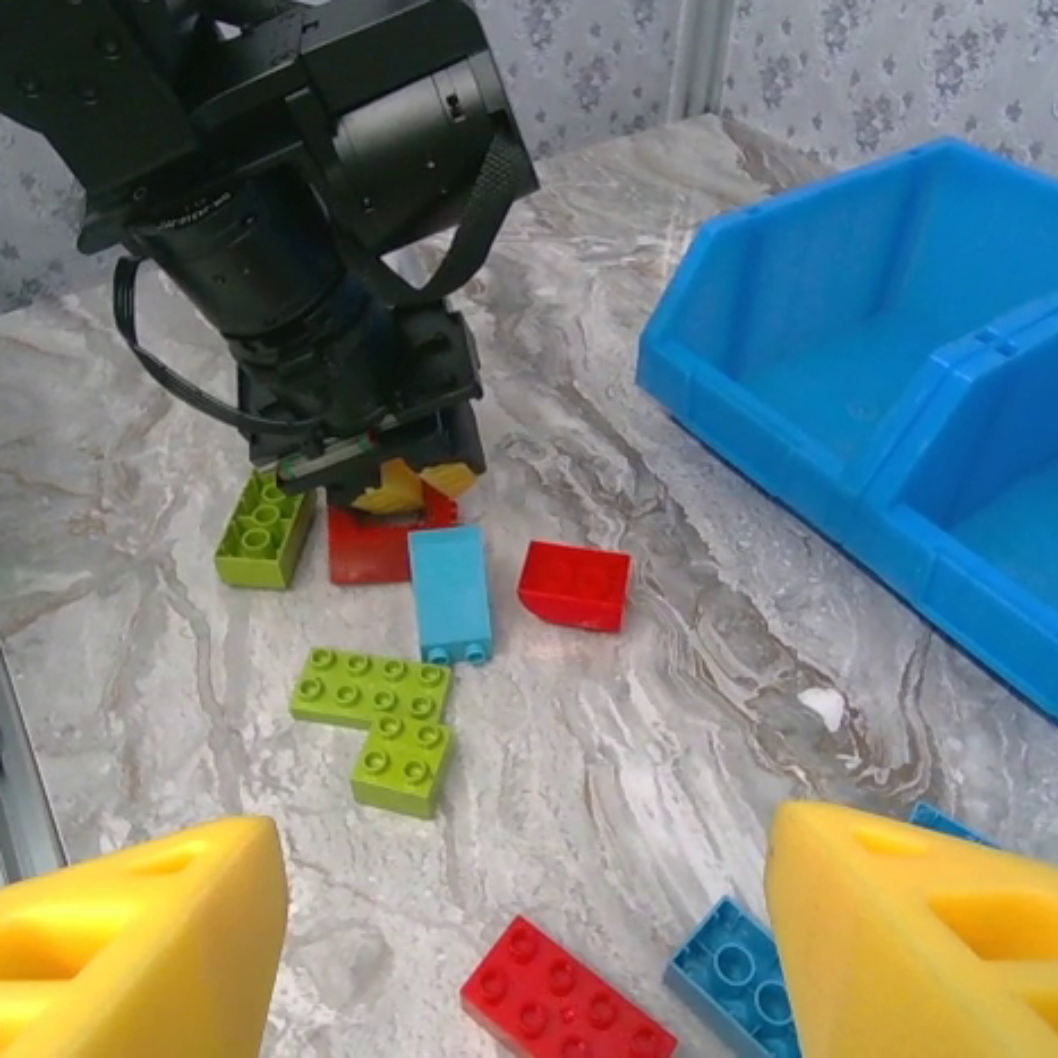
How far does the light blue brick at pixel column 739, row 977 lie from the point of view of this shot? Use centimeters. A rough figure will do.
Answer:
29 cm
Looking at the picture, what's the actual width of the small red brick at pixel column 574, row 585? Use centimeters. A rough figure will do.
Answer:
5 cm
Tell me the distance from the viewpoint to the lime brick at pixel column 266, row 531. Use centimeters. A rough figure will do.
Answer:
42 cm
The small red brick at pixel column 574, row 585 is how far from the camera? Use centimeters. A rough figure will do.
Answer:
40 cm
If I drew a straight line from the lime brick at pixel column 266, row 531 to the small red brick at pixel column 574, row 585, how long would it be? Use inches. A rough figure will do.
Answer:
6 in
